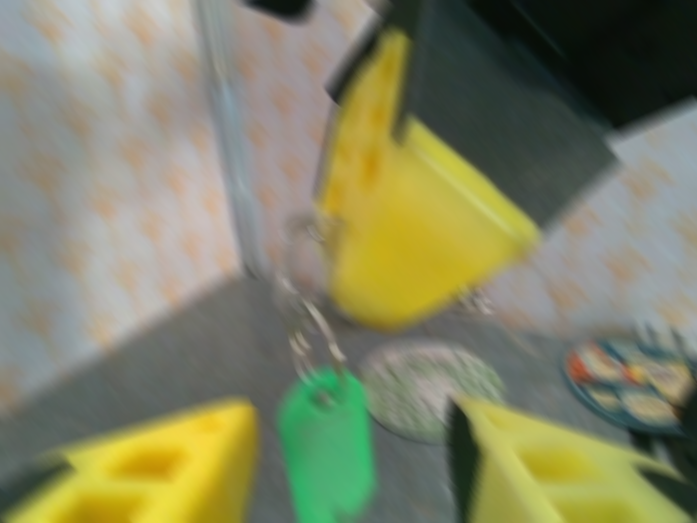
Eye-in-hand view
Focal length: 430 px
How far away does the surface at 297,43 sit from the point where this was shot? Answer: That's 28.3 inches.
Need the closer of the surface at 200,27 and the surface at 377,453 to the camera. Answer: Going with the surface at 377,453.
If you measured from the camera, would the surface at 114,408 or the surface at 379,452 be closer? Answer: I'd say the surface at 379,452.
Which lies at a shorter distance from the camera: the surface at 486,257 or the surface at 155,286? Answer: Should be the surface at 486,257.
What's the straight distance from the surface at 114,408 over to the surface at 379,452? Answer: Looks like 13.7 inches.
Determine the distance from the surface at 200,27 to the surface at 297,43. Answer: Around 7.5 inches, point to point.
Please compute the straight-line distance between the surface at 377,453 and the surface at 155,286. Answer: Roughly 20.0 inches.
